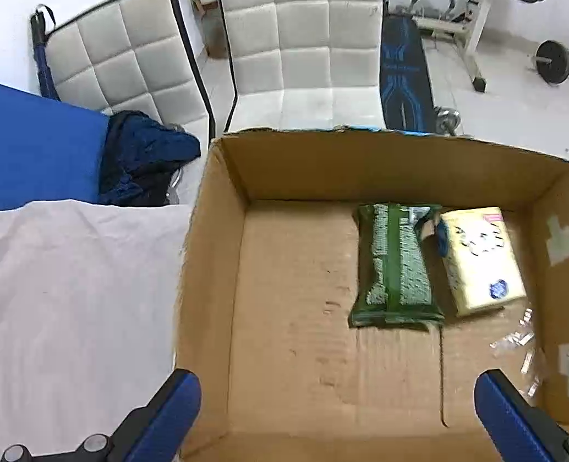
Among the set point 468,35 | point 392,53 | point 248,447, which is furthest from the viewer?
point 468,35

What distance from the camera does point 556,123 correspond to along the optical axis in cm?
127.0

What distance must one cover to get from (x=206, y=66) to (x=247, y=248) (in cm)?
164.6

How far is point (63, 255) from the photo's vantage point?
1.223ft

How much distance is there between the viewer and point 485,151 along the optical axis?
245 mm

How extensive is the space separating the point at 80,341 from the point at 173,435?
0.323m

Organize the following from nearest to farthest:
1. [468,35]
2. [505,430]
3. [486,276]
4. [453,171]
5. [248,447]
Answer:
[505,430] < [248,447] < [486,276] < [453,171] < [468,35]

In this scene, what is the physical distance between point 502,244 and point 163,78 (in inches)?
32.15

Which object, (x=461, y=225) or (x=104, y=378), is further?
(x=104, y=378)

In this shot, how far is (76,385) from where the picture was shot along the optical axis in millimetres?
302

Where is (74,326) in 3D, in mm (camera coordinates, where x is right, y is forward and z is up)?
(-254, 332, -101)

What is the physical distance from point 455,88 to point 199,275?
1632mm

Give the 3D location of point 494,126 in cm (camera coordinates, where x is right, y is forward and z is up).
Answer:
(92.9, 127.2, 51.4)

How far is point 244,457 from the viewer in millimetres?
192

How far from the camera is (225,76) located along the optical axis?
1.555 m

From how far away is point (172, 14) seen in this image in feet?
2.037

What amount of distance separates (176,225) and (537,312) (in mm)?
403

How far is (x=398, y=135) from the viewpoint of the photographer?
9.74 inches

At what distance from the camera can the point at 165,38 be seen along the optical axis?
2.191 ft

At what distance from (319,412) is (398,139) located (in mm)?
241

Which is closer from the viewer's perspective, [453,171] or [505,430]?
[505,430]

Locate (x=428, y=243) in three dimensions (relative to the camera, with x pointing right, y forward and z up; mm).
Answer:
(144, 316, -10)

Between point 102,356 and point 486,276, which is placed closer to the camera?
point 486,276
